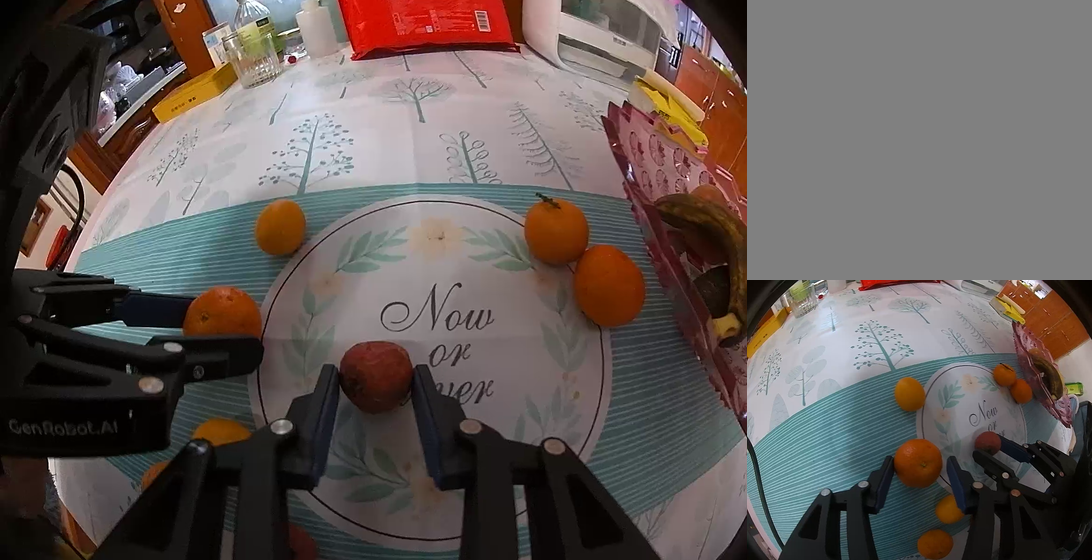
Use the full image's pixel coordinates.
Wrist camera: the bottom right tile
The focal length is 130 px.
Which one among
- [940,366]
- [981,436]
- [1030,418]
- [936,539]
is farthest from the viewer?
[1030,418]

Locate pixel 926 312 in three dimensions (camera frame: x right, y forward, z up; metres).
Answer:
(0.016, 0.197, 0.232)

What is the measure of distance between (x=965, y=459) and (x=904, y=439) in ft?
0.258

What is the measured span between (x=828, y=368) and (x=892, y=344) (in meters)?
0.098

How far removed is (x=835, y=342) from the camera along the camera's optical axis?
5.80 inches

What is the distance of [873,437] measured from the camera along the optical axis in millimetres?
136

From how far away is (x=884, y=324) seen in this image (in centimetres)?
17.0

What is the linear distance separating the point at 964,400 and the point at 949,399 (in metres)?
0.023

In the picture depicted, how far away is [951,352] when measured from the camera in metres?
0.182

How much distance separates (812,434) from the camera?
4.74 inches

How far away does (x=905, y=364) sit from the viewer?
160mm

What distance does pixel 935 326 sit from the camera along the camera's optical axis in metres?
0.190

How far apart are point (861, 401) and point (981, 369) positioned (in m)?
0.188

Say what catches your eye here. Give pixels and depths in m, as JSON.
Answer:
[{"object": "big orange", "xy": [918, 463], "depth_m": 0.105}]

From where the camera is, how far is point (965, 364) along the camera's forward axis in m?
0.182

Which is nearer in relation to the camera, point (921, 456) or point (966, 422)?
point (921, 456)

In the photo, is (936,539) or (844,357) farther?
(844,357)

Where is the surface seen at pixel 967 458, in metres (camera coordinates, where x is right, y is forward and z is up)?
(0.061, 0.153, -0.040)
